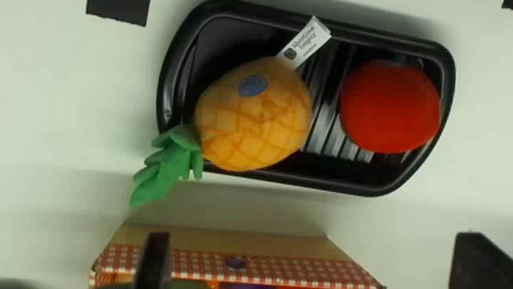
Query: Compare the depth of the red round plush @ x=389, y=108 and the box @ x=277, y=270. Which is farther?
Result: the box
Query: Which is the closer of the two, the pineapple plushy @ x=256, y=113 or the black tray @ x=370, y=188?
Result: the pineapple plushy
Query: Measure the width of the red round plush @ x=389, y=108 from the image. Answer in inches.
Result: 3.1 inches
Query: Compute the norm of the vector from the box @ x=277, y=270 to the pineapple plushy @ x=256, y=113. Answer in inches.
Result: 6.0 inches
